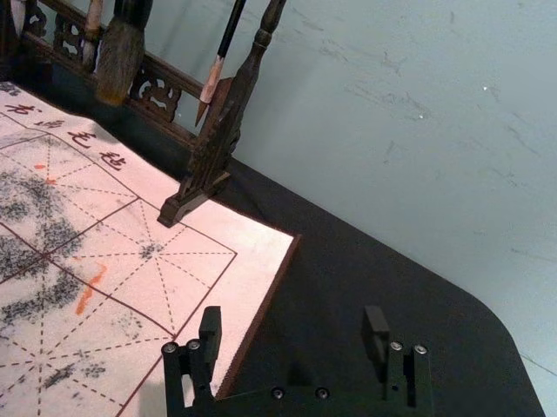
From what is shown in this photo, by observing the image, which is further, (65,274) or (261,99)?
(261,99)

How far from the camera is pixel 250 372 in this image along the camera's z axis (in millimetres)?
220

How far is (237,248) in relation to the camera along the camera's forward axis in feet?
0.994

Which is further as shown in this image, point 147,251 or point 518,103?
point 518,103

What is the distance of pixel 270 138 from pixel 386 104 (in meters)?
0.139

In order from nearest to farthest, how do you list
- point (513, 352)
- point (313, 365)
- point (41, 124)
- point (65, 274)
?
point (65, 274)
point (313, 365)
point (41, 124)
point (513, 352)

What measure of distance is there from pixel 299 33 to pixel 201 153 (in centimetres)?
18.7

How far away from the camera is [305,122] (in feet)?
1.315

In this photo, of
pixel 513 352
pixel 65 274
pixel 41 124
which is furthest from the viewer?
pixel 513 352

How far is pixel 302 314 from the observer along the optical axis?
277 mm

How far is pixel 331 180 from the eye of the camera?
419 millimetres

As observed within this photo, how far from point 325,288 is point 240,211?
0.371 feet

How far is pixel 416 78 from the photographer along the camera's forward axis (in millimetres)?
351

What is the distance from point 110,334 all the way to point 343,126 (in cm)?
30.8

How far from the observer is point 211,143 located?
0.918 feet

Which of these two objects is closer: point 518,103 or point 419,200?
point 518,103

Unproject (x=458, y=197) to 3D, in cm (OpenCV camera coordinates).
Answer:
(20.7, -1.3, 38.8)

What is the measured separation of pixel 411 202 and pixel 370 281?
116mm

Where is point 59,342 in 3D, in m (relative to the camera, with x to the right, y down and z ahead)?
(-0.119, 0.074, 0.186)

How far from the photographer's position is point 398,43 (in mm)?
344

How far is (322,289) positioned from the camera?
0.311m

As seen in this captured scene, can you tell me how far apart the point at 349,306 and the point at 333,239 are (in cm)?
9.3

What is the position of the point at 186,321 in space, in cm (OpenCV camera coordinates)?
(-6.0, 7.5, 22.7)
